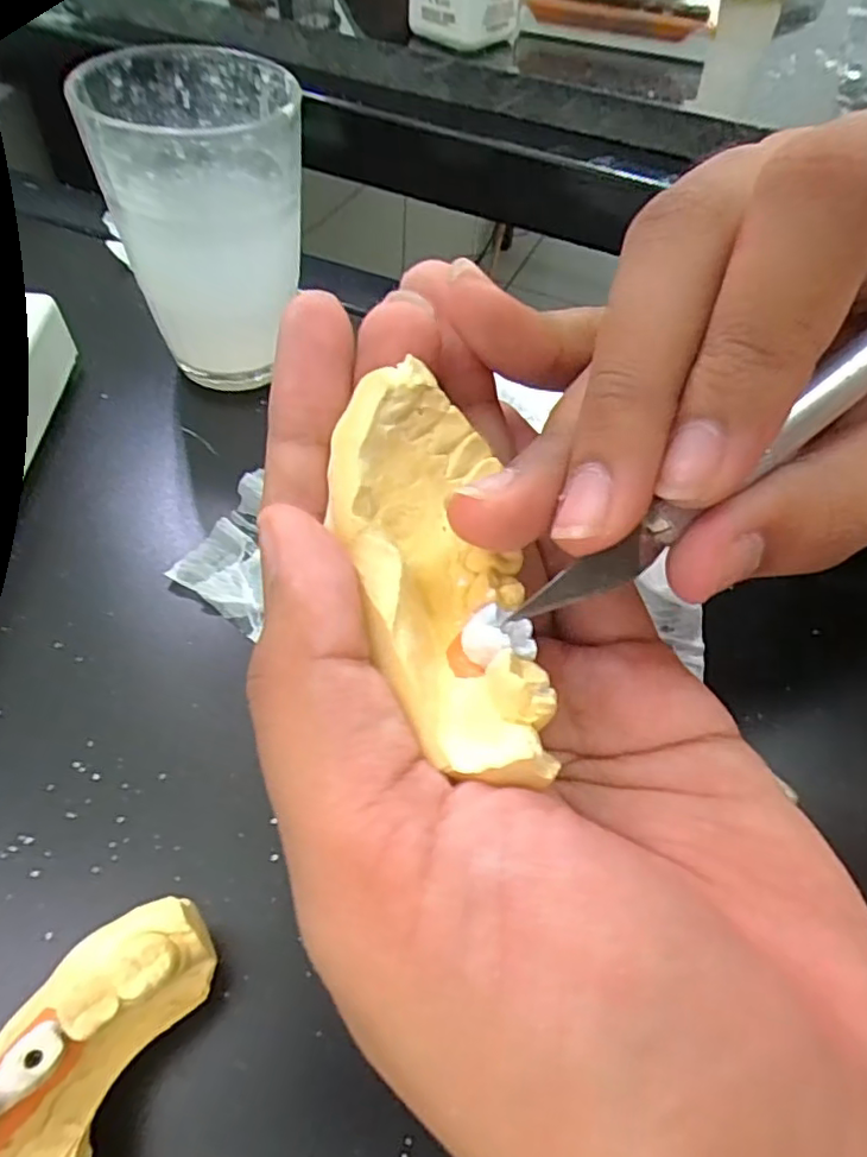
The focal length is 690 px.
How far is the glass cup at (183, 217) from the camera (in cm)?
24.0
